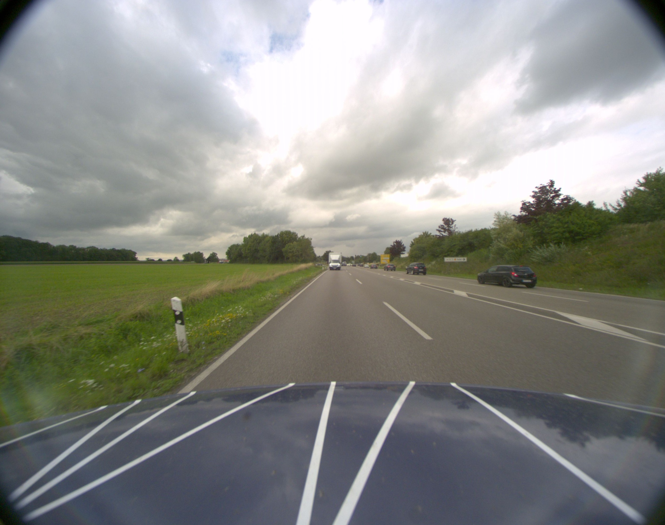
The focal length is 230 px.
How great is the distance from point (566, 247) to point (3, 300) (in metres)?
37.4

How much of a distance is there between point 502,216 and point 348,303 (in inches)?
1082

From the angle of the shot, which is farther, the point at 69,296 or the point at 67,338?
the point at 69,296

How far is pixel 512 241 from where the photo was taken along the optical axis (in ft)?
80.0

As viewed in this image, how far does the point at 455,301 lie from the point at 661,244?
17.3m

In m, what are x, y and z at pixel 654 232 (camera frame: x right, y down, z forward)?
(22.83, -2.35, 16.63)

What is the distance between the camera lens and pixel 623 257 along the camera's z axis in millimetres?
15621

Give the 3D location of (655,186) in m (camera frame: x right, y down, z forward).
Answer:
(28.67, -7.02, 20.80)

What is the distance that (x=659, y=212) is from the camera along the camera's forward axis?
19.5 meters

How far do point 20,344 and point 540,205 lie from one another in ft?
111

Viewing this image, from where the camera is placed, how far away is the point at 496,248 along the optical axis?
26.3 metres

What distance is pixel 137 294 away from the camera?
11.9 metres

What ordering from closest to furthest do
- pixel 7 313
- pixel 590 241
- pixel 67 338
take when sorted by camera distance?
pixel 67 338
pixel 7 313
pixel 590 241

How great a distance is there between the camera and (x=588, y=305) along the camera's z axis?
9.09 m

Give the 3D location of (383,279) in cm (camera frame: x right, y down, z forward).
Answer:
(476, 134, 2214)

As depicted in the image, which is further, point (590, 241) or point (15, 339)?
point (590, 241)

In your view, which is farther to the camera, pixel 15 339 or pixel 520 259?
pixel 520 259

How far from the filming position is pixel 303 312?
7802mm

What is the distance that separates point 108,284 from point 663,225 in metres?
41.4

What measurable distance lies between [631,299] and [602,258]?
288 inches

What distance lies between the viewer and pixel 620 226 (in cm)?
1881

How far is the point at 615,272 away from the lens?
49.7 ft

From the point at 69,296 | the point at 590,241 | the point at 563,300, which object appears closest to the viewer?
the point at 563,300
